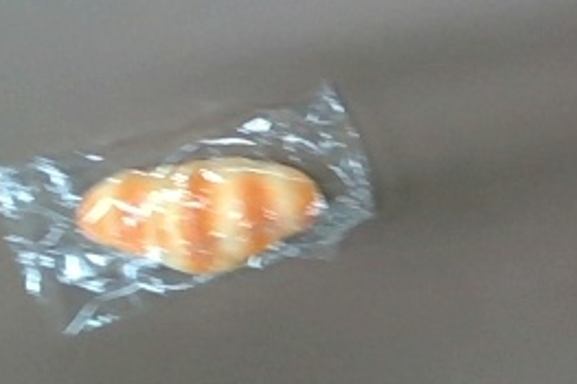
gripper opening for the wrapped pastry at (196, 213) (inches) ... 3
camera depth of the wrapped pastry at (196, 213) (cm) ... 45
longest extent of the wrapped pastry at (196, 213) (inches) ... 8
